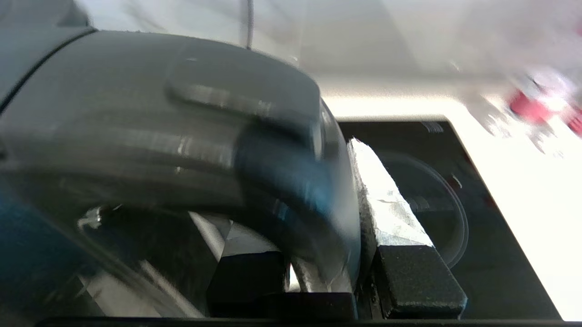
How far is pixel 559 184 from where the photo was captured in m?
0.510

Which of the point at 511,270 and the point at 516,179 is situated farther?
the point at 516,179

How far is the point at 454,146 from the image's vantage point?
0.526 m

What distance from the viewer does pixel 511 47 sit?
53.7 centimetres

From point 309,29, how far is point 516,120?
1.255ft

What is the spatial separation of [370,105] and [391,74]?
0.220ft

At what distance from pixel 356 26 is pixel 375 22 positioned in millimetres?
32

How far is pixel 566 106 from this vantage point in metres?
0.466

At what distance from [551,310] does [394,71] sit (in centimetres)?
42.5

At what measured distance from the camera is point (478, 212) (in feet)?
1.468

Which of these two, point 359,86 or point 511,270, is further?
point 359,86

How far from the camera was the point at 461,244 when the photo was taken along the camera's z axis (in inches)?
16.33

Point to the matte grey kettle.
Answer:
(150, 118)

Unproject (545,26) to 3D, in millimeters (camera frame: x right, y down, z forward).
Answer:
(440, -244, 510)

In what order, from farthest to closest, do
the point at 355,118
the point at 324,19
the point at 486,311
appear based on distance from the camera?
the point at 355,118 → the point at 324,19 → the point at 486,311

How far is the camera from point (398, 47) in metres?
0.510

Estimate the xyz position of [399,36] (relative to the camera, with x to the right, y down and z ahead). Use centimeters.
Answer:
(17.8, -21.8, 49.1)

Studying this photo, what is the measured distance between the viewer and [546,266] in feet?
1.358
